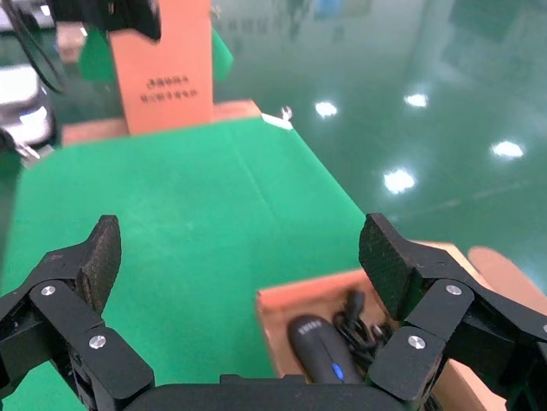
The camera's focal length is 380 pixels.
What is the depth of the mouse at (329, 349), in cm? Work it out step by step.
Physical size ≈ 6.3 cm
Edge pixels: (300, 362), (346, 342)
Size in pixels = √((346 − 300)² + (362 − 342)²) = 50 px
Distance from the camera = focal length × physical size / size in pixels = 380 × 6.3 / 50 = 47.9 cm
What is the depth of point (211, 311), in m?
0.513
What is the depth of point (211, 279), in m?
0.553
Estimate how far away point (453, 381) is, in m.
0.402
